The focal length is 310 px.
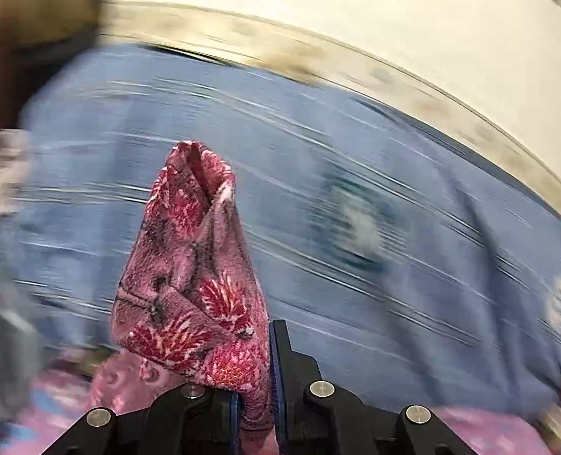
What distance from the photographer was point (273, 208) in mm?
386

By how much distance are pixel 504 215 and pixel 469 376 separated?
11.67 inches

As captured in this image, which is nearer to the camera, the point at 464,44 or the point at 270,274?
the point at 270,274

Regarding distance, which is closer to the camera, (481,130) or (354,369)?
(354,369)

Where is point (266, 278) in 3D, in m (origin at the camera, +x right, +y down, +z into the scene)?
(-0.017, 0.062, 0.380)

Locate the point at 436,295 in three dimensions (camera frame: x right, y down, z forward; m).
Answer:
(0.230, 0.096, 0.411)

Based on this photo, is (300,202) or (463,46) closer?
(300,202)

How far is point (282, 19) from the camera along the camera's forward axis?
60.2 cm

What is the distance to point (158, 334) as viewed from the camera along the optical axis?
71 millimetres

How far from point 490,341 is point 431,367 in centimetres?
13.6

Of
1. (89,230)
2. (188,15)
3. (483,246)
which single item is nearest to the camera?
(89,230)

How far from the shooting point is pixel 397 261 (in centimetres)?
40.2

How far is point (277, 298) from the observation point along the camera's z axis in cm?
38.1

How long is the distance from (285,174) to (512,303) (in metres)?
0.441

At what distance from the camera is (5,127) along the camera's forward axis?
1.227ft

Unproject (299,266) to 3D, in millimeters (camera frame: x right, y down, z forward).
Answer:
(24, 48, 386)

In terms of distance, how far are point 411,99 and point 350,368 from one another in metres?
0.597

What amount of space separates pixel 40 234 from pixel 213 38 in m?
0.536

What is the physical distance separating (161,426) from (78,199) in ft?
1.227

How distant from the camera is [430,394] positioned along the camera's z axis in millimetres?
409

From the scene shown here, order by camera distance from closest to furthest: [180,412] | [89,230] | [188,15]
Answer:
[180,412] < [89,230] < [188,15]

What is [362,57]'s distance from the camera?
0.626 meters

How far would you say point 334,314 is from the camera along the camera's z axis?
39.2 cm
